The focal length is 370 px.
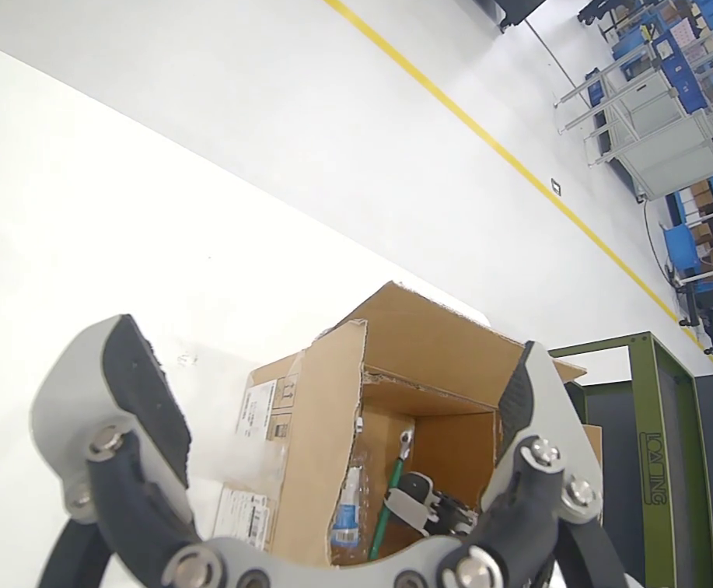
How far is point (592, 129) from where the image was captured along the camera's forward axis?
3.696m

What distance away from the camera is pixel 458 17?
2710mm

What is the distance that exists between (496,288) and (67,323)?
196.3 cm

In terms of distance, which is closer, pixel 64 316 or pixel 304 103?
pixel 64 316

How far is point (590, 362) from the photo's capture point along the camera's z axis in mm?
2352

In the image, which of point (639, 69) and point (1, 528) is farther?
point (639, 69)

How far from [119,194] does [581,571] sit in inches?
20.99

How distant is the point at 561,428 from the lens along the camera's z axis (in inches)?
3.54

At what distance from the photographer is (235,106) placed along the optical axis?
1342 millimetres

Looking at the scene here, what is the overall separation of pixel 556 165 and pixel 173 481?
346.8 centimetres

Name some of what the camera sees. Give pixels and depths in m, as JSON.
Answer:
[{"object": "box", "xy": [309, 442], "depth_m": 0.260}, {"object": "green cart", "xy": [651, 417], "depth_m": 0.837}]

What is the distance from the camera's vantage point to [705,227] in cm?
424.9

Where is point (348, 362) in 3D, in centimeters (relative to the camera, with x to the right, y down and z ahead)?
(-0.5, 4.7, 25.1)

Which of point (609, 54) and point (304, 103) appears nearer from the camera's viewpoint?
point (304, 103)

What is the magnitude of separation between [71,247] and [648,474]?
1142mm

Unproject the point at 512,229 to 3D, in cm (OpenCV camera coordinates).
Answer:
(92.4, -38.4, 228.8)

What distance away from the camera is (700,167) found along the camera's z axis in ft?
11.379

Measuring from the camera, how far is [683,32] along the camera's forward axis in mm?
3567
